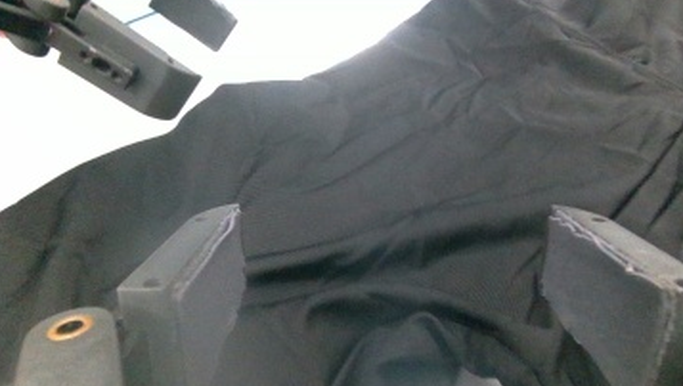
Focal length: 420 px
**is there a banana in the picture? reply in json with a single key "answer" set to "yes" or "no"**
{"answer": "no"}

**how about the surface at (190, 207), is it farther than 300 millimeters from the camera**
No

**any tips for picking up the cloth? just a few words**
pinch a raised fold gently

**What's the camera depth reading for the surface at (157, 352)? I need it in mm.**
Approx. 62 millimeters

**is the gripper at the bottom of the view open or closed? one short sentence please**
the gripper is open.

